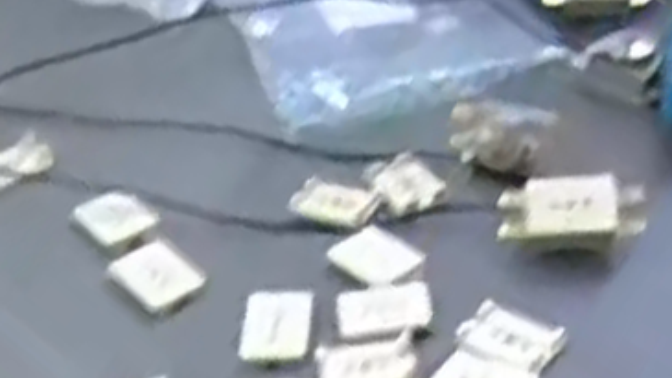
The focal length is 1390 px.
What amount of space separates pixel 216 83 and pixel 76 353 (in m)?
0.18

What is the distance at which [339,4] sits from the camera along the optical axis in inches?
30.09

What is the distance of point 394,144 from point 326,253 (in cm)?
8.4

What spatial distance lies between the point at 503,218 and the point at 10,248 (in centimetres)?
22.0

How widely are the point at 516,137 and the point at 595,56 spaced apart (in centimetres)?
8.3

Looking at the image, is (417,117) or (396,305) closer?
(396,305)

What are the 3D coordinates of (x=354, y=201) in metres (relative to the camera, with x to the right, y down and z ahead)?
(0.008, 0.006, 0.631)

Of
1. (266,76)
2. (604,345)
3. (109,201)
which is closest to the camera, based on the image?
(604,345)

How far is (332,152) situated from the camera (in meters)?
0.67

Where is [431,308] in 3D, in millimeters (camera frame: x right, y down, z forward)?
(39, 49, 563)

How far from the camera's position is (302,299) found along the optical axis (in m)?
0.57

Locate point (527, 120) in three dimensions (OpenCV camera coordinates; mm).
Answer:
(87, -31, 630)

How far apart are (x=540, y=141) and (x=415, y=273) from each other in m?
0.10

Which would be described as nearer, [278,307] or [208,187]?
[278,307]

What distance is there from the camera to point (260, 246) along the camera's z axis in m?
0.61

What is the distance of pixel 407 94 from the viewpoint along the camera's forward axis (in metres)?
0.69

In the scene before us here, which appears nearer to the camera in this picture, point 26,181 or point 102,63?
point 26,181

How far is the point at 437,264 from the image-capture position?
1.928 ft

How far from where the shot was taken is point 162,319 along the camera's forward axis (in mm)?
585

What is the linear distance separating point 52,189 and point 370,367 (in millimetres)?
191

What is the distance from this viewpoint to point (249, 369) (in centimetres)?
55.1

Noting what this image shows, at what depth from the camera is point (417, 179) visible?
0.64m

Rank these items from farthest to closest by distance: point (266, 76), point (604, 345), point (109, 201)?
point (266, 76), point (109, 201), point (604, 345)
